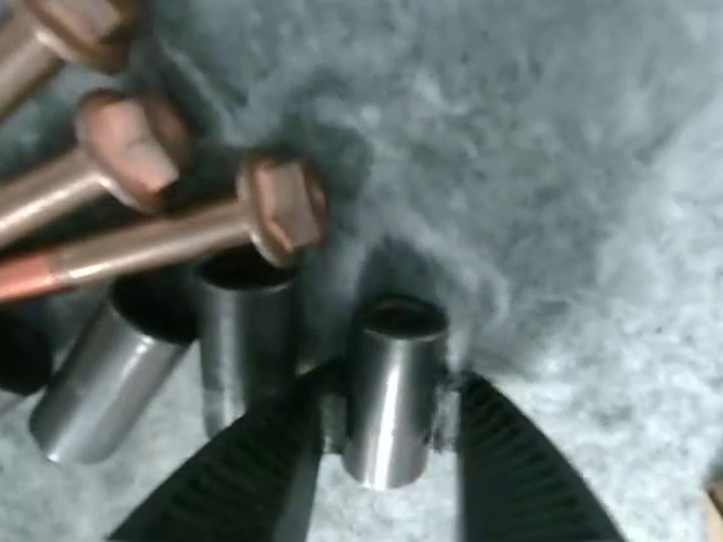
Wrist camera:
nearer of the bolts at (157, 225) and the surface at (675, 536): The bolts at (157, 225).
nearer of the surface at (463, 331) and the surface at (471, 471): The surface at (471, 471).
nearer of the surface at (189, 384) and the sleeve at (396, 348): The sleeve at (396, 348).
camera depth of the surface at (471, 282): 116 mm.
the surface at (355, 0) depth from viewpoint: 98 mm.
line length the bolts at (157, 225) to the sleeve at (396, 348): 47 mm.
